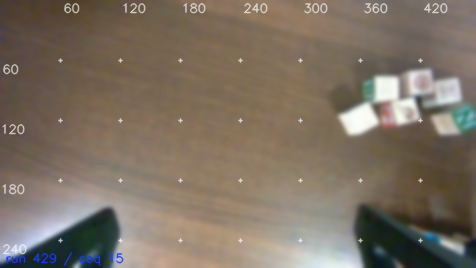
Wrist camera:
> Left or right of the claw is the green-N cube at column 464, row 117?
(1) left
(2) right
2
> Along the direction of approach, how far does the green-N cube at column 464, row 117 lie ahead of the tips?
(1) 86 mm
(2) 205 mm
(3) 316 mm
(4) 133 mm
2
